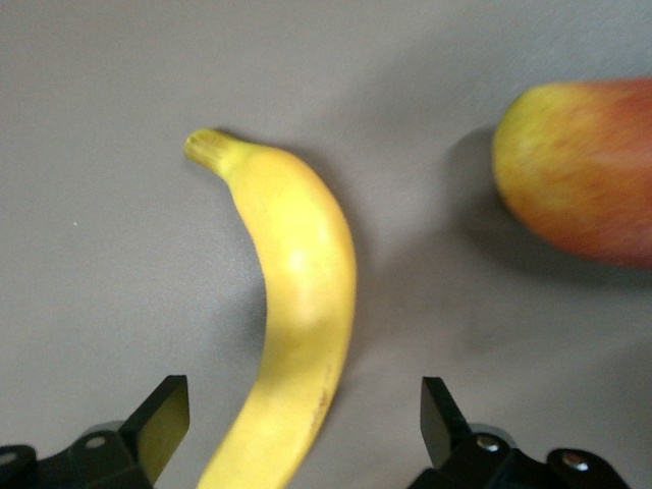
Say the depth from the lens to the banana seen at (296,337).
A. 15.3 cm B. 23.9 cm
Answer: A
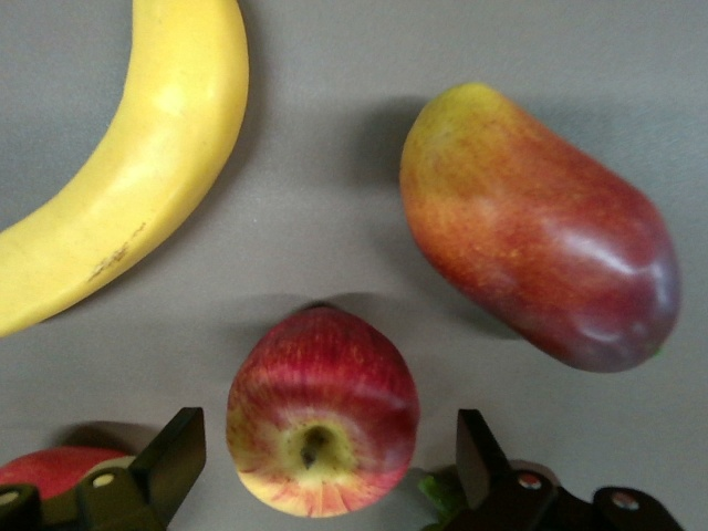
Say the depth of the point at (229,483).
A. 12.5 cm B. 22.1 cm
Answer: B
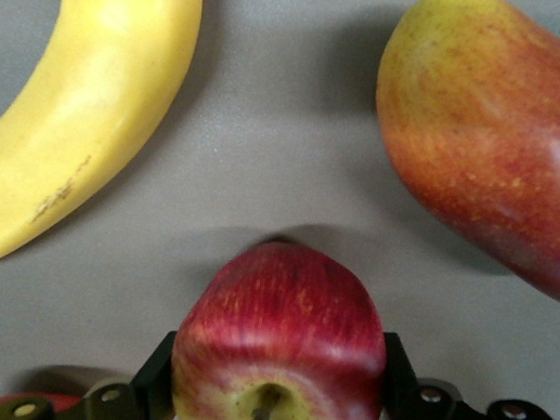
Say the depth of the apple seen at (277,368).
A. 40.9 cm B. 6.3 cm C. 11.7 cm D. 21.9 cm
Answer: C
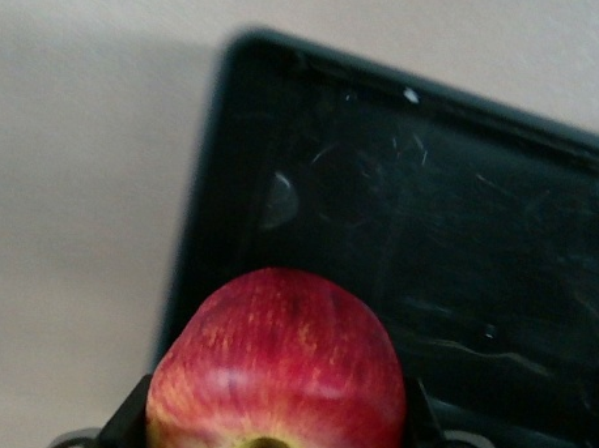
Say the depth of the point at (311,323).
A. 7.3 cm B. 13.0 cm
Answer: B
